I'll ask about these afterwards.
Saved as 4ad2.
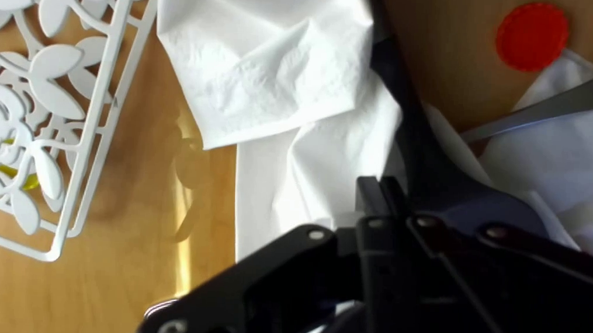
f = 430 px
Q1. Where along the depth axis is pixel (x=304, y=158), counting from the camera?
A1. 194mm

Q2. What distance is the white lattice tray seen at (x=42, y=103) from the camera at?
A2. 190mm

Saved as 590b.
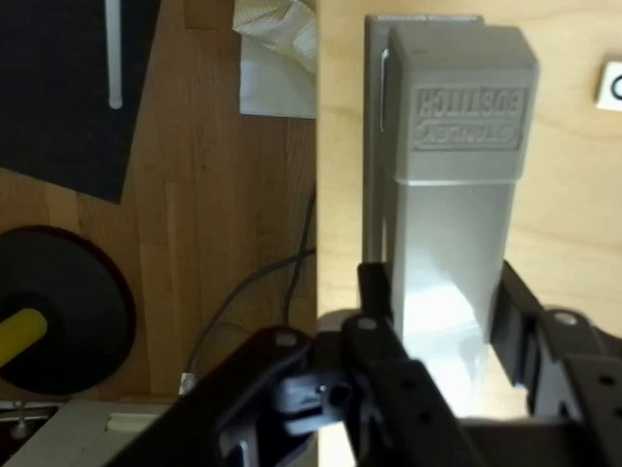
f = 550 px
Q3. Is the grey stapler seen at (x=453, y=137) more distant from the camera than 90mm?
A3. yes

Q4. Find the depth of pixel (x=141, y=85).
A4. 1015mm

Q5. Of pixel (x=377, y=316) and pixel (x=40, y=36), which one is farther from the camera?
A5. pixel (x=40, y=36)

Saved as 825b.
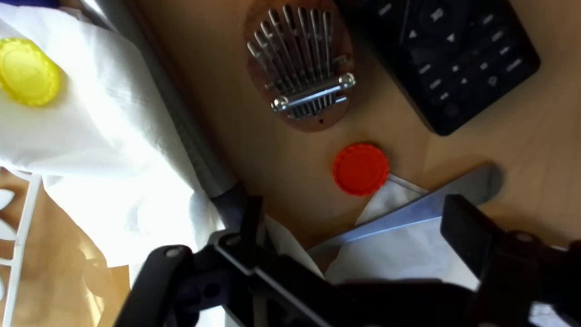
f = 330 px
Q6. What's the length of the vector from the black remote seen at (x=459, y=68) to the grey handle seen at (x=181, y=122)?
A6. 131mm

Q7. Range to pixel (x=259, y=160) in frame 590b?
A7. 1033mm

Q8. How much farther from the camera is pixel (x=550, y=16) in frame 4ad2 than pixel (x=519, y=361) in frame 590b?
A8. 63mm

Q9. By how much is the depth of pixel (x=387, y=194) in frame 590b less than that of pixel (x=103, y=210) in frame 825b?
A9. 41mm

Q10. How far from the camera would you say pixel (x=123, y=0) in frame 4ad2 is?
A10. 168mm

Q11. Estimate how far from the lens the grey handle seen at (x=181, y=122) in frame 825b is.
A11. 159mm

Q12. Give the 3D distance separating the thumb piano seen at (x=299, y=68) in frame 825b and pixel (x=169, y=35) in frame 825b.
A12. 70mm

